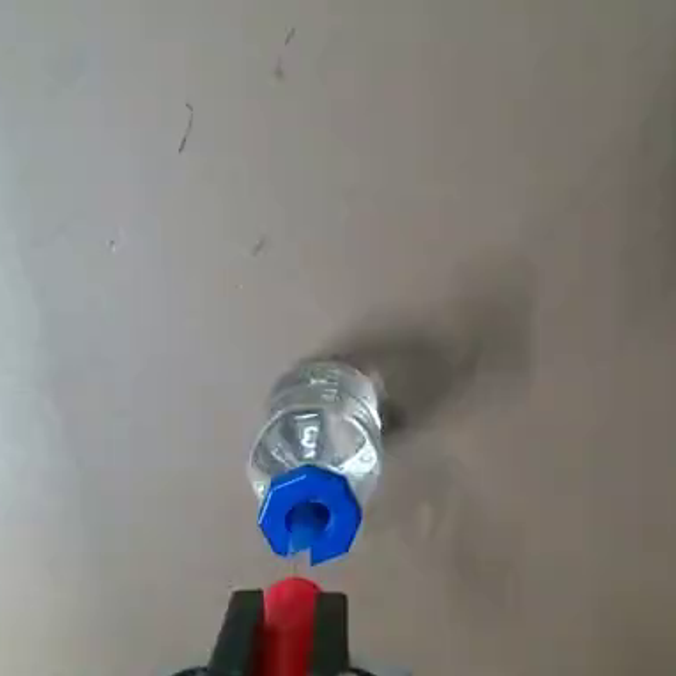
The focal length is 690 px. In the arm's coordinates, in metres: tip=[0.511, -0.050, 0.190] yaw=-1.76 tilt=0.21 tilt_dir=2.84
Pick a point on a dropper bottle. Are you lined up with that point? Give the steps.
Dropper bottle: pixel (326, 425)
Going straight down, the gripper lands at: (314, 436)
Error right in the picture ≈ 0.004 m
Error up in the picture ≈ 0.000 m
Picture right, in the arm's axes = (cos(yaw), sin(yaw)) = (cos(-1.76), sin(-1.76)) = (-0.188, -0.982)
Picture up, in the arm's axes = (-sin(yaw), cos(yaw)) = (0.982, -0.188)
Move = error right · picture right + error up · picture up = 0.004 · (-0.188, -0.982) + 0.000 · (0.982, -0.188) = (-0.001, -0.004) m
Target = tip + move = (0.511, -0.050) + (-0.001, -0.004) = (0.510, -0.054) m
Length of the move = √((-0.001)² + (-0.004)²) = 0.004 m
Lined up (within 0.02 m)? 0.004 < 0.02, so yes
